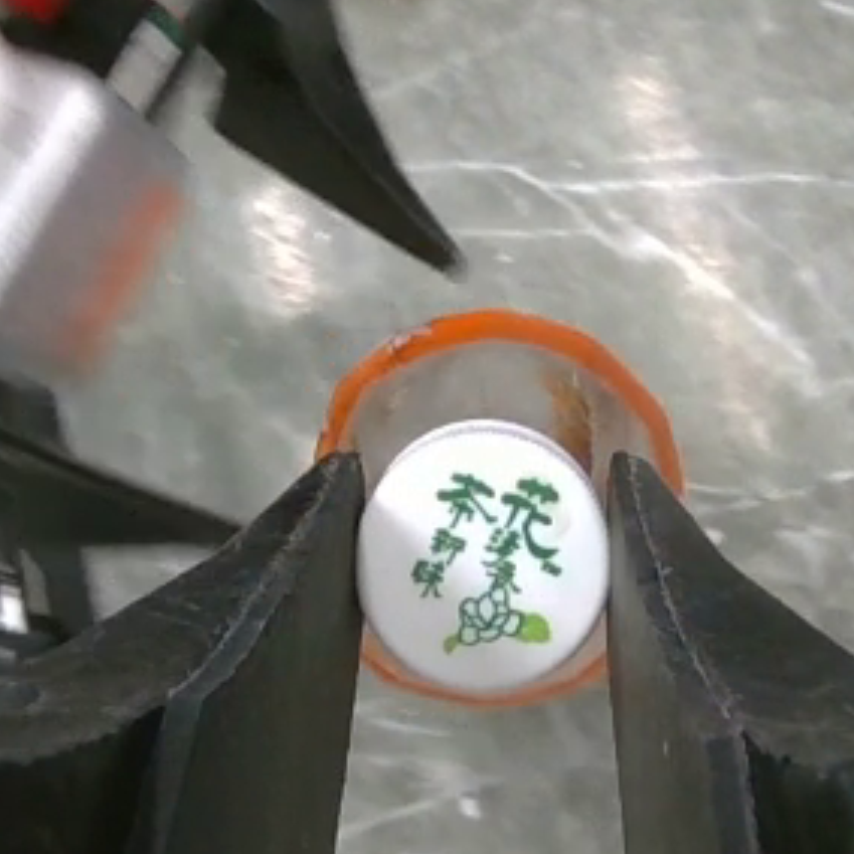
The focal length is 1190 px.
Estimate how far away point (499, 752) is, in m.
0.464
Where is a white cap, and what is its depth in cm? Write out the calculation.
Position in the image: (481, 541)
Edge pixels: (482, 420), (482, 692)
Span in the image = 692 - 420 = 272 px
True span ≈ 3.1 cm
Depth = focal length * true span / span in the image = 1190 * 3.1 / 272 = 13.6 cm
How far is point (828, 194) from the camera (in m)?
0.491
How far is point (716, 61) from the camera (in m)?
0.508
